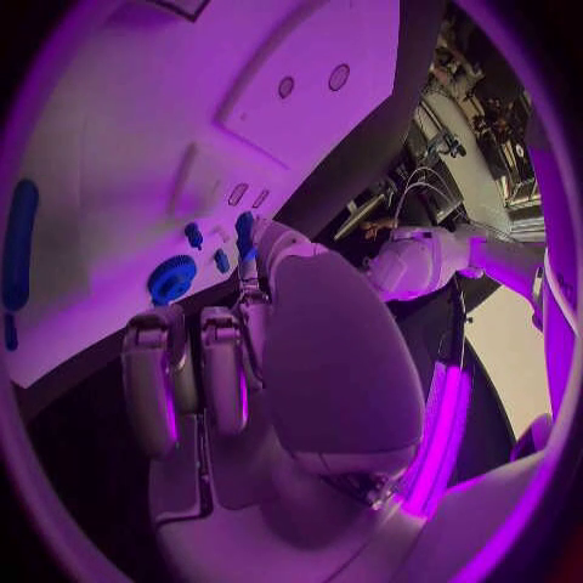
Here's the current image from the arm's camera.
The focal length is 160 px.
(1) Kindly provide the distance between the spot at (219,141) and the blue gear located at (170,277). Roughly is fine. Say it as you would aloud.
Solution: thirteen centimetres
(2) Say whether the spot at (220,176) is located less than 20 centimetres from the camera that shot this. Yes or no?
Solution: yes
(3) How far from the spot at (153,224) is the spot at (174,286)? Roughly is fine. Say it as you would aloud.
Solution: seven centimetres
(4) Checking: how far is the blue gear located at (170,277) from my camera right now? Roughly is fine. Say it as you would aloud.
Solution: fifteen centimetres
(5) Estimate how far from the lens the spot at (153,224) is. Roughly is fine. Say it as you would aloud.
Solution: ten centimetres
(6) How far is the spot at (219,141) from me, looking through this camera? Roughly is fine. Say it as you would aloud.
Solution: nine centimetres
